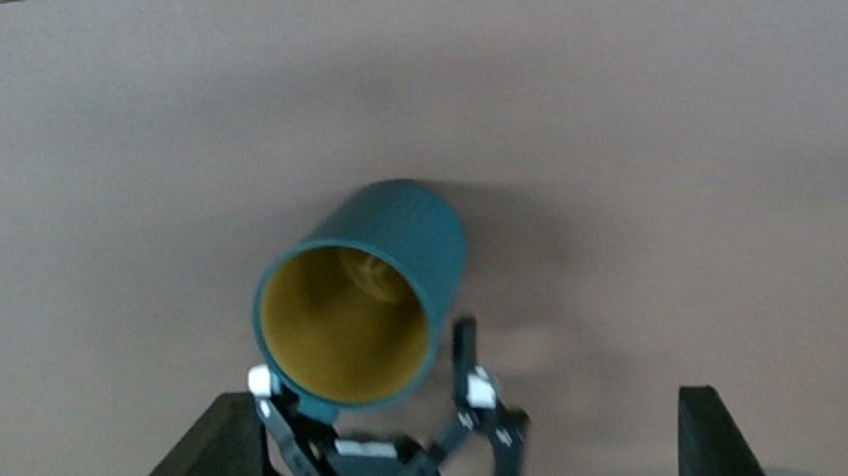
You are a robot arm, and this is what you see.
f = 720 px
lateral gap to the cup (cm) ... left 7.3
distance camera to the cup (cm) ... 37.8
